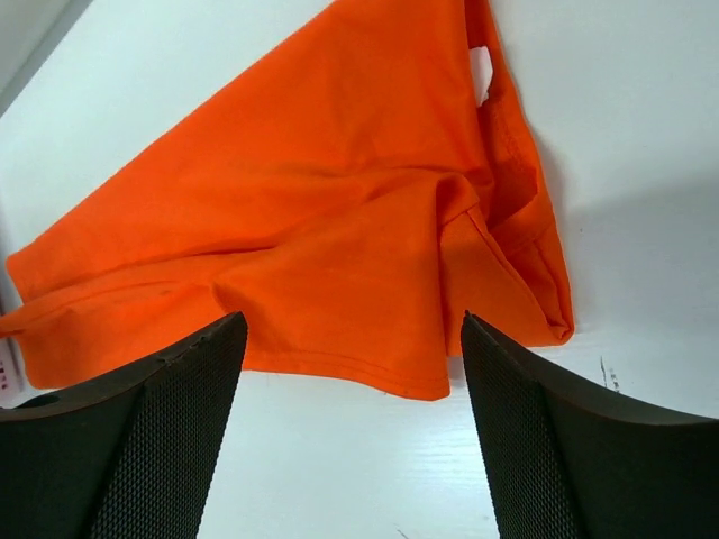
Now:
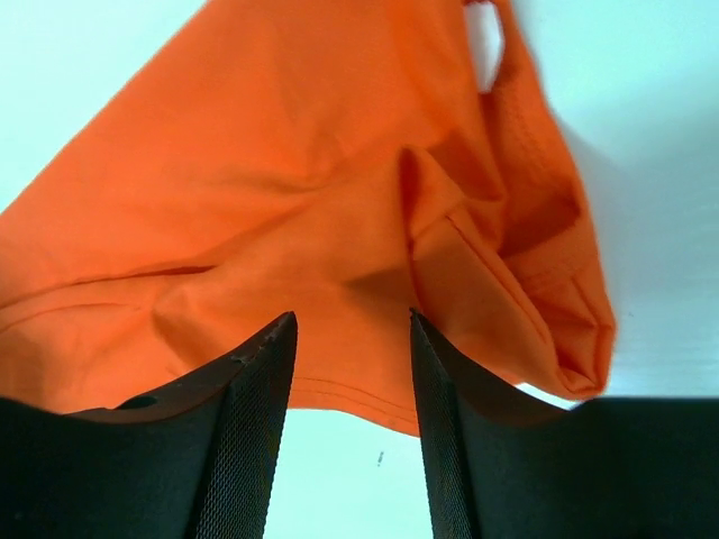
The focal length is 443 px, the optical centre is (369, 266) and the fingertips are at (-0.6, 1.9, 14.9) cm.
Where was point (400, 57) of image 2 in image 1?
[423, 82]
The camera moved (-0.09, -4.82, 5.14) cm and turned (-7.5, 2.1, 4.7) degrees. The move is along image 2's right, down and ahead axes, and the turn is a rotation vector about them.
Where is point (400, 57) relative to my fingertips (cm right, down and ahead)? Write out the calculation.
Same point in image 1: (423, 82)
Lens distortion: small
Corrected for the turn = (423, 82) rotated by (7.5, -2.1, -4.7) degrees = (391, 7)
Shift in y = 7 − 57 = -50 px
Pixels from centre = 7 − 266 = -259 px
Depth = (focal length × move down − pixels from centre × move ahead) ÷ shift = (443 × (-4.82) − (-259) × 5.14) ÷ (-50) = (-2135.26 − (-1331.26)) ÷ (-50) = -804 ÷ (-50) = 16.1 cm
Right of the camera = (x − centre x) × depth ÷ focal length = (400 − 369) × 16.1 ÷ 443 = 1.1 cm
Down from the camera = (y − centre y) × depth ÷ focal length = (57 − 266) × 16.1 ÷ 443 = -7.6 cm
From the fingertips = (right, down, depth) − fingertips = (1.1, -7.6, 16.1) − (-0.6, 1.9, 14.9) = (1.7, -9.5, 1.2) cm
Would the fingertips close on that exact spot? no
